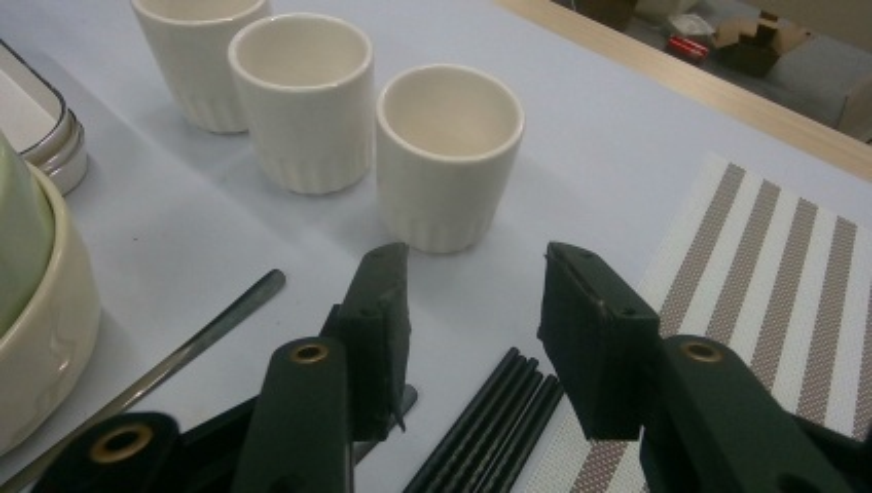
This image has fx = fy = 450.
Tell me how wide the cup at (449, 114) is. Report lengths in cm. 5.6 cm
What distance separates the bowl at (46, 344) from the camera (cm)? Close to 13.2 cm.
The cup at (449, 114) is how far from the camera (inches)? It's about 8.5 in away.
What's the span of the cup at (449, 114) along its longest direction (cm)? It measures roughly 8.5 cm.
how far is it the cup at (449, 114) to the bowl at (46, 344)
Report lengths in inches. Around 6.9 in, point to point.
